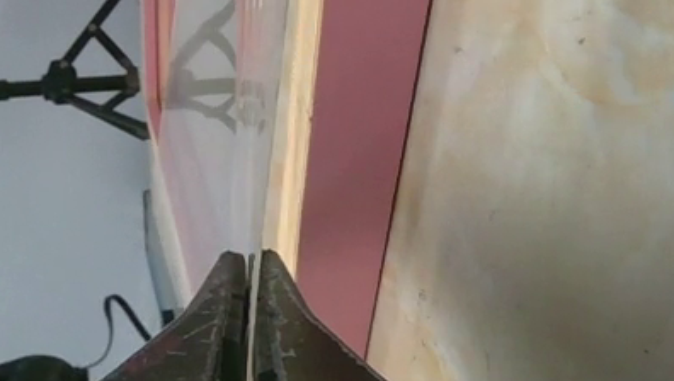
- Checking: how far is the spot at (477, 361) from my camera right now, in cm?
= 13.1
- Which is farther from the spot the photo was taken from, the spot at (499, 155) or the spot at (11, 240)?
= spot at (11, 240)
- camera to the spot at (504, 315) distance pls
In cm, please.
= 12.1
- Range to the spot at (554, 58), in cm?
= 10.2
- Is distance camera to the spot at (422, 145) smaller than 30 cm?
= yes
- Depth to the spot at (659, 113), please. In cm, please.
= 8.5
- How far is the spot at (477, 361) away from the spot at (659, 113), in cm?
= 6.1
